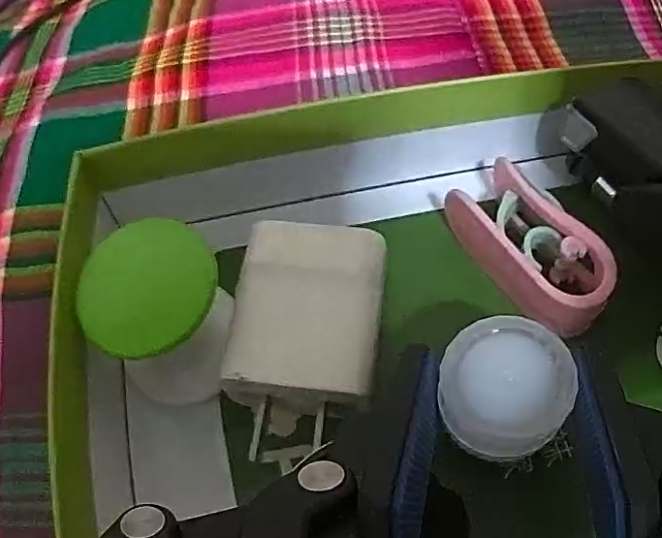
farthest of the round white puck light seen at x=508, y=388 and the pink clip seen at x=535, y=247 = the pink clip
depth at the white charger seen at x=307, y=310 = 13 centimeters
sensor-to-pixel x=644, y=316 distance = 14 centimeters
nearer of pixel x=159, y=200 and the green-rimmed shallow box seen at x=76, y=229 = the green-rimmed shallow box seen at x=76, y=229
